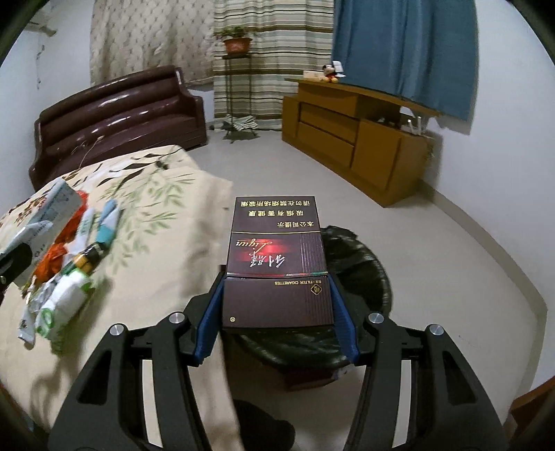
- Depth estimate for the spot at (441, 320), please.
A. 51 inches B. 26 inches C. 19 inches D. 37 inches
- B
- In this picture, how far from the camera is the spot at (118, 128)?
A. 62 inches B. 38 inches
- A
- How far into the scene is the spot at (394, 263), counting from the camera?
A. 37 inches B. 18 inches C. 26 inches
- A
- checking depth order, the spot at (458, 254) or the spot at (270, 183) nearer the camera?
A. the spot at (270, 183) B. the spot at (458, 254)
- B
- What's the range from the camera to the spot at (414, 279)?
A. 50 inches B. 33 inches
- B
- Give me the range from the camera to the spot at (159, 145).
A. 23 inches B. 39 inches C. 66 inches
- C
